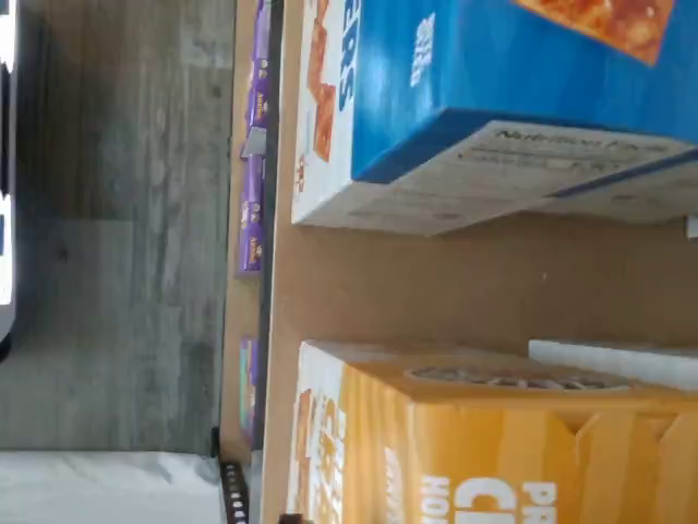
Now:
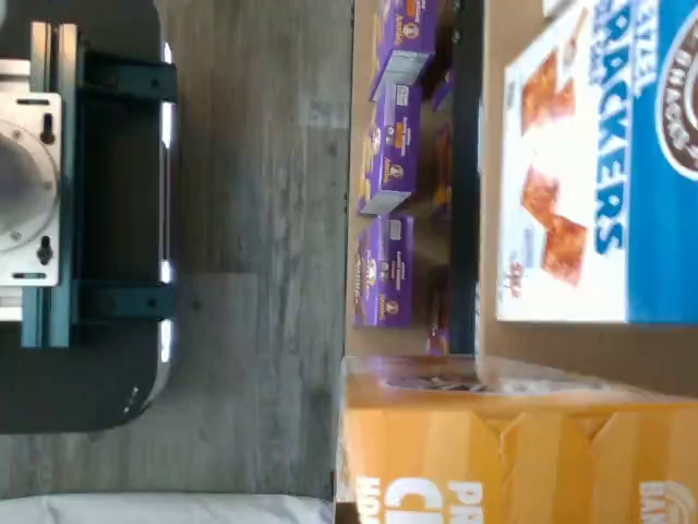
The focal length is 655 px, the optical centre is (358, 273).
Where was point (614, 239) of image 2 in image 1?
[349, 88]
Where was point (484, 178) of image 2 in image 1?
[283, 66]
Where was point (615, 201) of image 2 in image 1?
[351, 43]
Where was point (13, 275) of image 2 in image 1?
out of view
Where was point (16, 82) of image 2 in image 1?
out of view
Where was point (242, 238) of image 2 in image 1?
[116, 182]
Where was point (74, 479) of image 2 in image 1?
out of view
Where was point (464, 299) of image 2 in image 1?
[269, 206]
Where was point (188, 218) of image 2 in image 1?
[54, 159]
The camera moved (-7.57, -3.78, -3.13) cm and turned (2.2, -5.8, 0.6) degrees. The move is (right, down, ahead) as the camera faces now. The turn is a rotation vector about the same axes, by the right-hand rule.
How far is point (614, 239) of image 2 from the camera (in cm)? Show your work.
Match in image 1: (349, 88)
Lens distortion: small
With the camera's turn undone = (349, 88) rotated by (-2.2, 5.8, -0.6) degrees = (413, 114)
Disparity in x = 413 − 614 = -201 px
Pixels from centre = 413 − 358 = 55 px
Depth = (focal length × move right − pixels from centre × move ahead) ÷ disparity = (655 × (-7.57) − 55 × (-3.13)) ÷ (-201) = (-4958.35 − (-172.15)) ÷ (-201) = -4786.2 ÷ (-201) = 23.8 cm
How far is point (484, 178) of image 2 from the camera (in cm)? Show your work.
Match in image 1: (283, 66)
Lens distortion: small
With the camera's turn undone = (283, 66) rotated by (-2.2, 5.8, -0.6) degrees = (348, 95)
Disparity in x = 348 − 484 = -136 px
Pixels from centre = 348 − 358 = -10 px
Depth = (focal length × move right − pixels from centre × move ahead) ÷ disparity = (655 × (-7.57) − (-10) × (-3.13)) ÷ (-136) = (-4958.35 − 31.3) ÷ (-136) = -4989.65 ÷ (-136) = 36.7 cm
